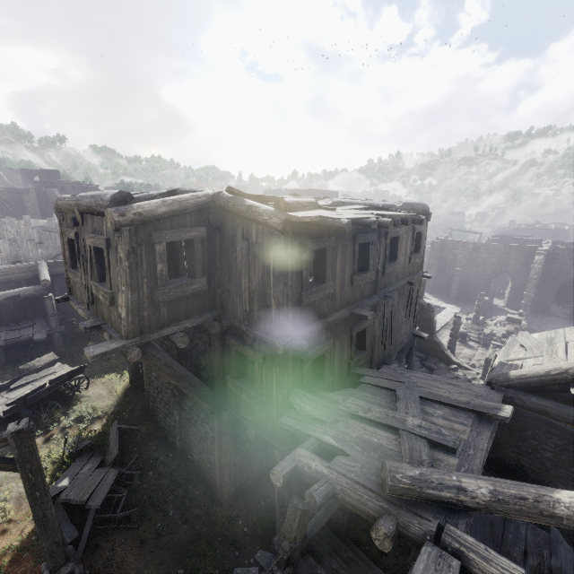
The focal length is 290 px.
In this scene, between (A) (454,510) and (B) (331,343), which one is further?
(B) (331,343)

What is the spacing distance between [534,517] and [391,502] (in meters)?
1.77

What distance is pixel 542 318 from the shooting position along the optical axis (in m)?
28.5

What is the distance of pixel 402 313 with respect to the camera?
1184 cm

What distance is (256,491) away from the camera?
9.48m

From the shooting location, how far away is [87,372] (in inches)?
569

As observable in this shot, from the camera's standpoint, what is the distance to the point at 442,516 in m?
3.86

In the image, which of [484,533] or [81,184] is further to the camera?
[81,184]

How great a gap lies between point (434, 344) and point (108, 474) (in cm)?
1803

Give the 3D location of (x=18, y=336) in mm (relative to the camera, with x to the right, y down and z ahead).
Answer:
(-13381, 2480, 14297)

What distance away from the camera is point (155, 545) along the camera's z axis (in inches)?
305

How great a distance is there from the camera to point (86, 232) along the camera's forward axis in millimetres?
6973

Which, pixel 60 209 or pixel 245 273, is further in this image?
pixel 60 209

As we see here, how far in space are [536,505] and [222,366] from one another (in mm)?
6618

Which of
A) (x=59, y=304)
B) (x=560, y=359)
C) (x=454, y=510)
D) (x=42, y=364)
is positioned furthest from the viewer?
(x=59, y=304)

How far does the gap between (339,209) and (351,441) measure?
485 centimetres

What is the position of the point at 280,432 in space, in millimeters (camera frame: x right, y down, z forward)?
(-162, 3507, 6906)

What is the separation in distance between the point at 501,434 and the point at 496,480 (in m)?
9.85

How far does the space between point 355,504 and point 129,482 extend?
8.43 meters

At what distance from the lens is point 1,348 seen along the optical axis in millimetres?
14109

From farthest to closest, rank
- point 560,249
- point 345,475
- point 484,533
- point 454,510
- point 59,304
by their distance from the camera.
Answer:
point 560,249
point 59,304
point 484,533
point 345,475
point 454,510

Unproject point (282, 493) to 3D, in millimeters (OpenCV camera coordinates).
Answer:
(-102, 5211, 7234)

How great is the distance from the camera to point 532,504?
3766 millimetres
